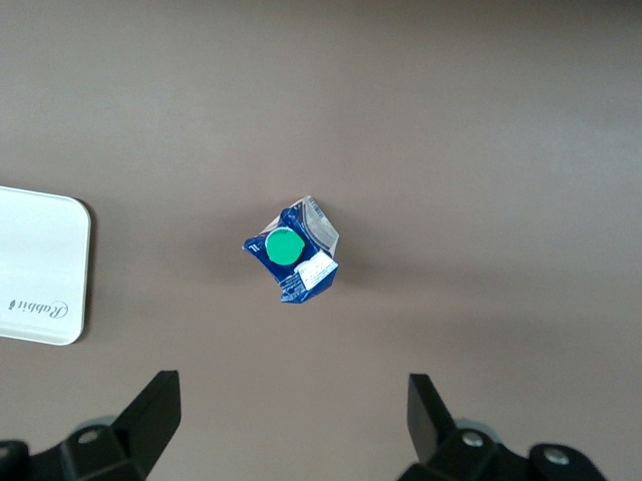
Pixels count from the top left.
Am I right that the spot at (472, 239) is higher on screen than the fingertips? Yes.
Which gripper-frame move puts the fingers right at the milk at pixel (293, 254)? It's 1 centimetre to the left, 3 centimetres up and 19 centimetres forward.
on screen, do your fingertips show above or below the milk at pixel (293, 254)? In the photo, the fingertips are below the milk at pixel (293, 254).
